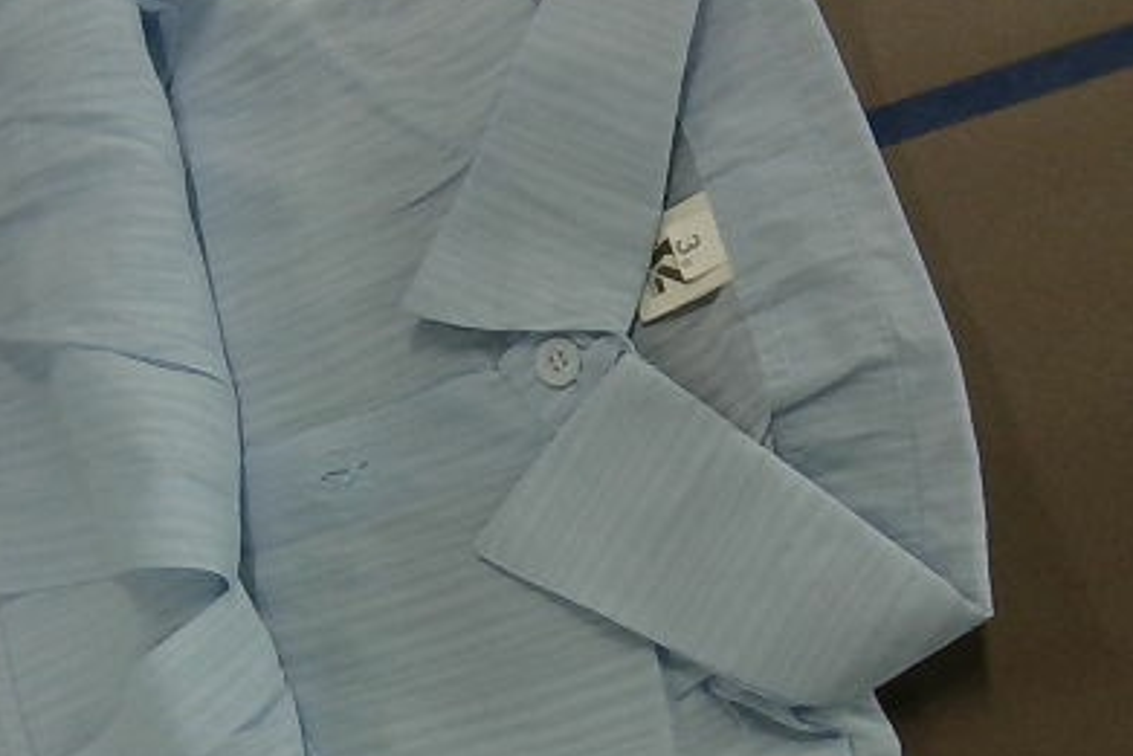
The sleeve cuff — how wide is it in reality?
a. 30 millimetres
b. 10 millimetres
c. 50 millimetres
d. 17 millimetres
c
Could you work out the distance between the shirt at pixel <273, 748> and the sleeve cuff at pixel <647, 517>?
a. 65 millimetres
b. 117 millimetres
b
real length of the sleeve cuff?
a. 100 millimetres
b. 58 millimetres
a
